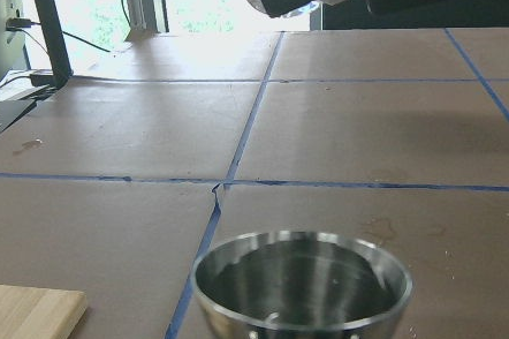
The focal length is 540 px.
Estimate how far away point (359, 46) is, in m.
1.218
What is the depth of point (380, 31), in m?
1.325
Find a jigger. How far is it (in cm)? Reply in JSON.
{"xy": [312, 334], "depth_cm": 14.9}
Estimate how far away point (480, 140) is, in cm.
75.6
